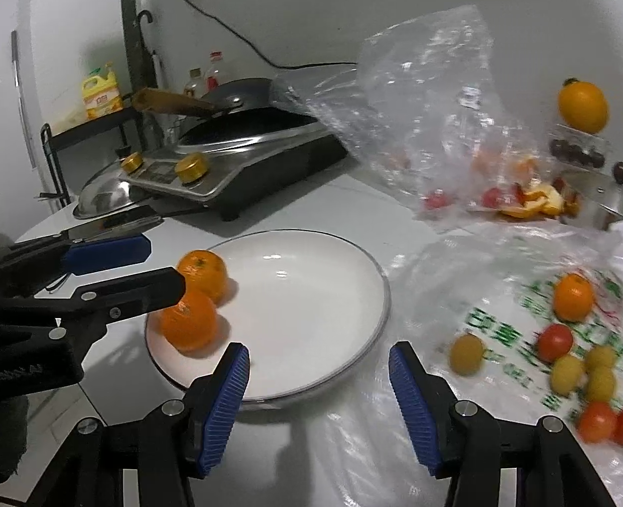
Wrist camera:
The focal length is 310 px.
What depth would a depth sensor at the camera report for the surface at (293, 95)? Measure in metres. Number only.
0.468
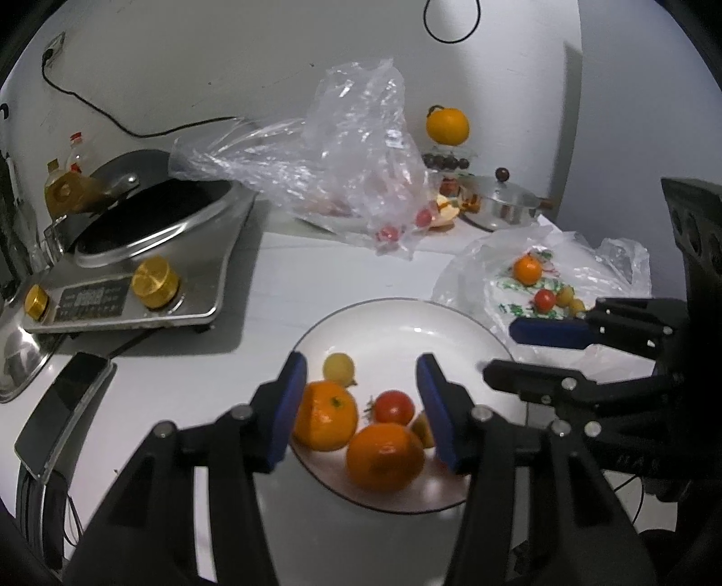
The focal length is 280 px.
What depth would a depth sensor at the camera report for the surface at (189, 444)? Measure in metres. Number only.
0.065
